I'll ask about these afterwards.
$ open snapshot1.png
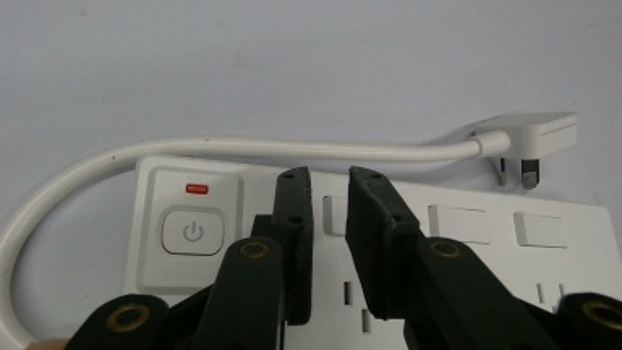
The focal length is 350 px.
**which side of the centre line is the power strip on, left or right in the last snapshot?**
right

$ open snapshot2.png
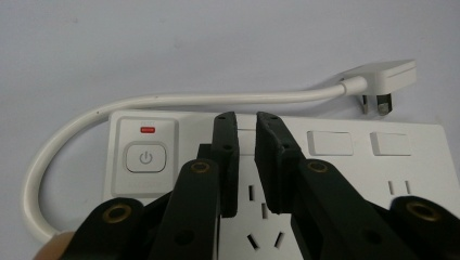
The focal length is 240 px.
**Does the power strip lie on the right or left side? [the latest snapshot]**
right

